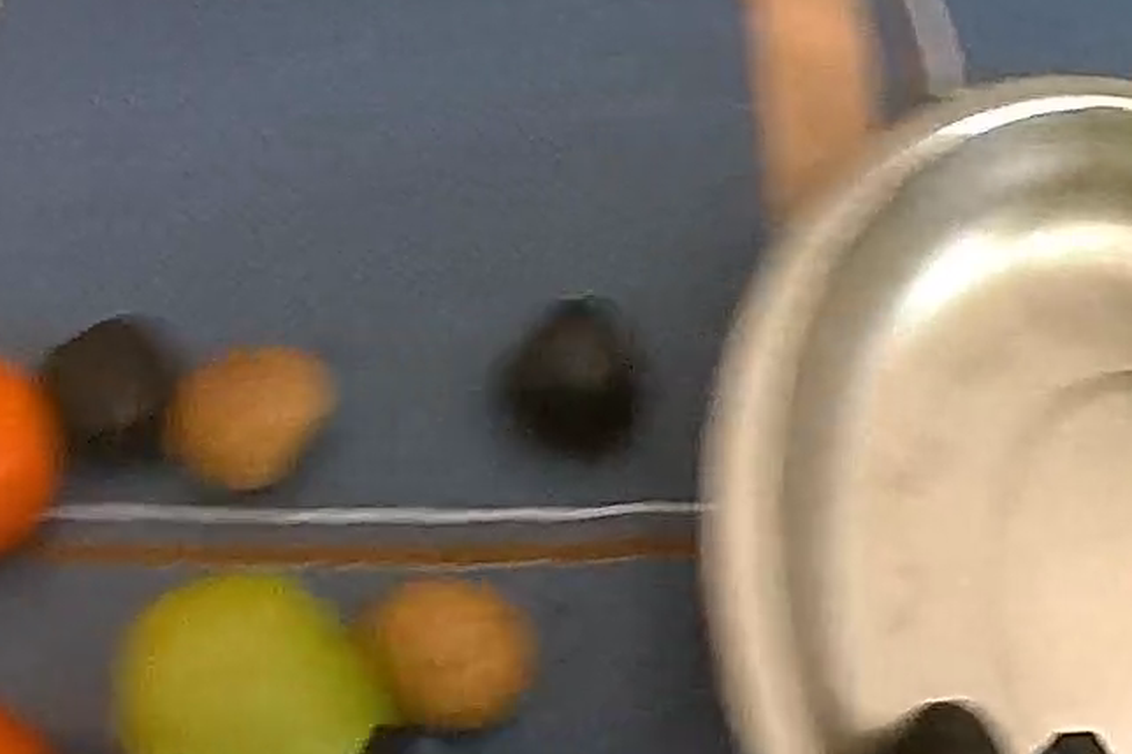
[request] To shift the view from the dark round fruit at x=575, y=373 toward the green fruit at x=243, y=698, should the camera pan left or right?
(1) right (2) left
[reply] (2) left
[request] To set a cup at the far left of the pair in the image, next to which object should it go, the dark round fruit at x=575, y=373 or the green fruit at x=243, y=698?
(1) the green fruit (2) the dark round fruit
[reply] (1) the green fruit
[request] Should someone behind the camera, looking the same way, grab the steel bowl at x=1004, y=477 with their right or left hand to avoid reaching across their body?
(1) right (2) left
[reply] (1) right
